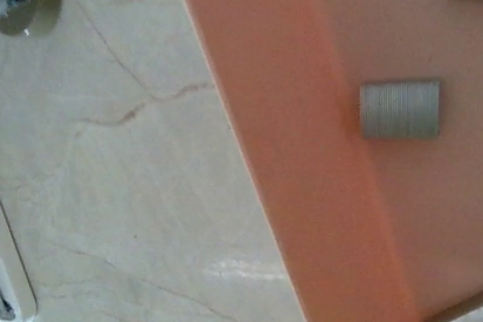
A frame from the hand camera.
In this image, is the staples narrower than 3 centimeters? Yes or no?
yes
At what distance from the camera does the staples appear? No need to be exact. Answer in a sentence.
The staples has a depth from the camera of 11 centimeters.
